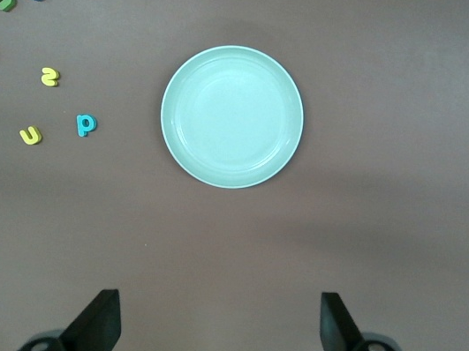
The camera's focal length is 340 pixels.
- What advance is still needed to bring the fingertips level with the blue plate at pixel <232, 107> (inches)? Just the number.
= 13.6
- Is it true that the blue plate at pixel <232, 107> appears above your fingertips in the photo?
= yes
